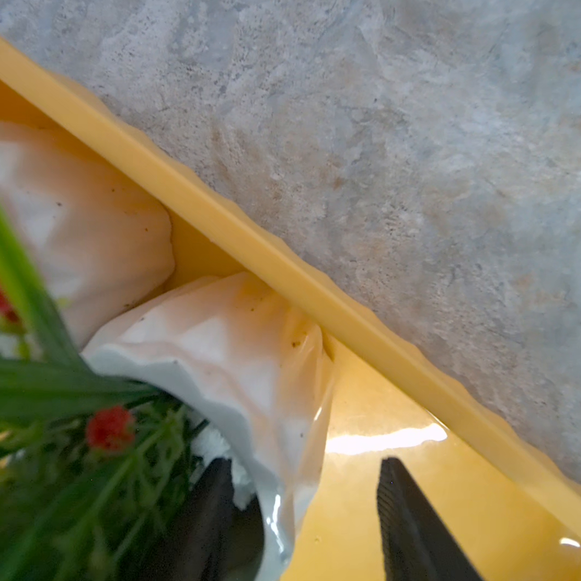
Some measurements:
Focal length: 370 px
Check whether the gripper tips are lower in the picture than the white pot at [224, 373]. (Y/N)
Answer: Y.
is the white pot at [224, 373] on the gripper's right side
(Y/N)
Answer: N.
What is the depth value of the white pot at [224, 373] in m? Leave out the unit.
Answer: 0.084
